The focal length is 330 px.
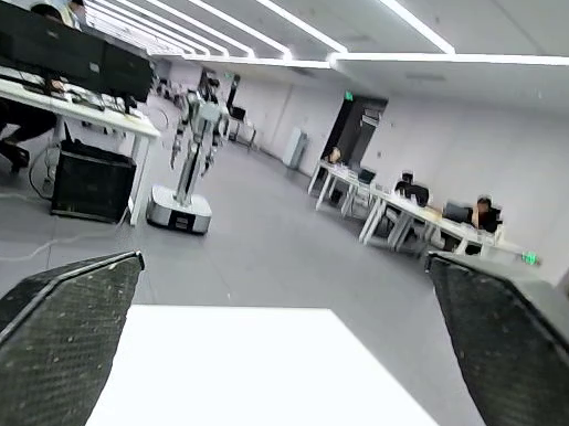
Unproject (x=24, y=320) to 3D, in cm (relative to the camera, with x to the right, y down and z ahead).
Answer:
(-4.4, 1.8, 5.6)

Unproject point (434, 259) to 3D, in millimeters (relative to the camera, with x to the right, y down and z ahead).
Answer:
(44, 14, 97)

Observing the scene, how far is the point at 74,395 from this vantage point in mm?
74

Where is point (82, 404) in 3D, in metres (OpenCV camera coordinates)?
(-0.050, 0.047, 0.079)

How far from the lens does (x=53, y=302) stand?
6.2 cm

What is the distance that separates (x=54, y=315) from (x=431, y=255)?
9.9 cm

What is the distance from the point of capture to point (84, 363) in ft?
0.248

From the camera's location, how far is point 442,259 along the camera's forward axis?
92 millimetres

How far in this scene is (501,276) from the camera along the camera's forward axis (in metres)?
0.064

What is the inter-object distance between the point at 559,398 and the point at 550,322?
12mm

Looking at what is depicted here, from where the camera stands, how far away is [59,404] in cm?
6.8

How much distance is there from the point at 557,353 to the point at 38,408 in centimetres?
9.4

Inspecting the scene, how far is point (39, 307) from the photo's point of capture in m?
0.059

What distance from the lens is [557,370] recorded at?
0.052 meters

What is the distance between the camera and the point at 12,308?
5.8 cm
